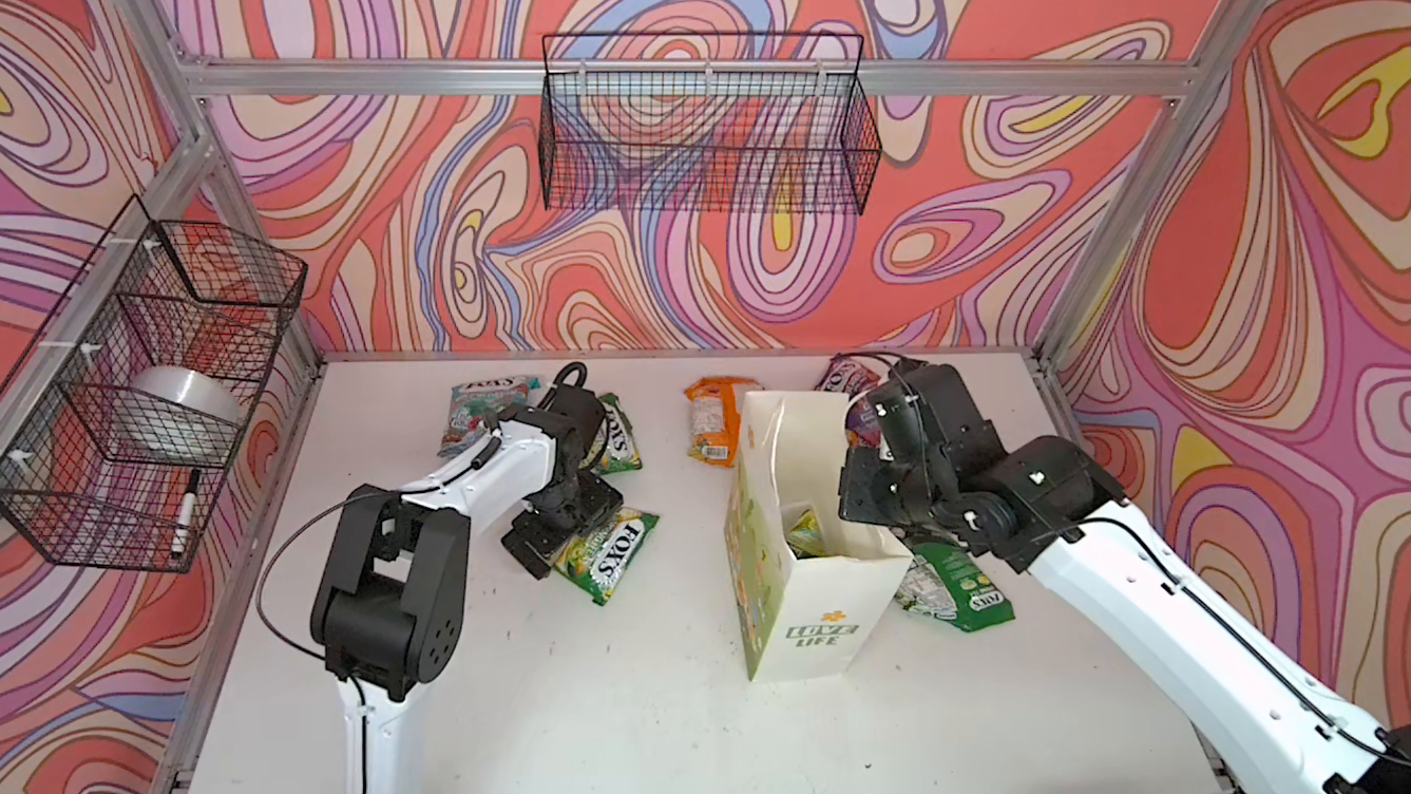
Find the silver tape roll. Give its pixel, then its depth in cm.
(178, 397), 75.4 cm
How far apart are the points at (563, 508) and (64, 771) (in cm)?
53.6
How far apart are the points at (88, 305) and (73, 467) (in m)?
0.159
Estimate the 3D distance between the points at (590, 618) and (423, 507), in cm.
42.8
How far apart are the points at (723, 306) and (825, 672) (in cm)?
58.0
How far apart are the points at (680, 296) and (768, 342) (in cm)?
17.7
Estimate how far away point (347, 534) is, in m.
0.557
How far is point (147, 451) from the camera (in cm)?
75.4
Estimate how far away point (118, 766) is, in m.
0.807
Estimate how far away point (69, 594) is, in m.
0.757
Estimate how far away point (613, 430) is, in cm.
110.5
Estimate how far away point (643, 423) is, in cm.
113.8
